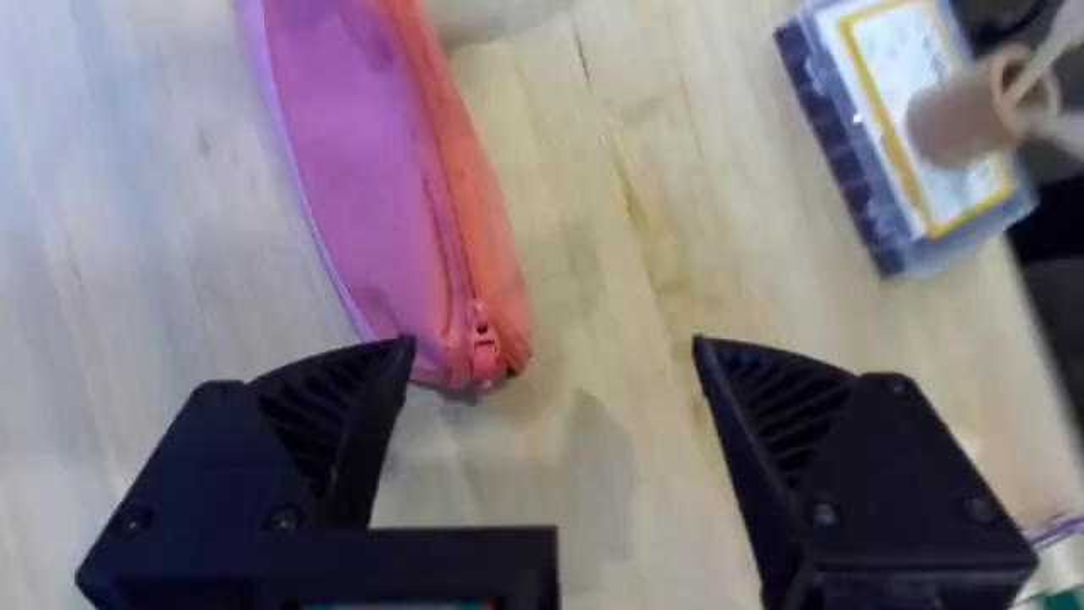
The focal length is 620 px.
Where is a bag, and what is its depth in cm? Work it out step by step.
Position in the image: (354, 170)
Endpoints: (311, 215), (484, 156)
Size in the image = sqrt((484 - 311)**2 + (215 - 156)**2) = 183 px
Physical size ~ 8.0 cm
Distance = focal length * physical size / size in the image = 620 * 8.0 / 183 = 27.1 cm
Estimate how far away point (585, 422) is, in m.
0.34
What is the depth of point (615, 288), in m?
0.36
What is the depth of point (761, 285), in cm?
39.4
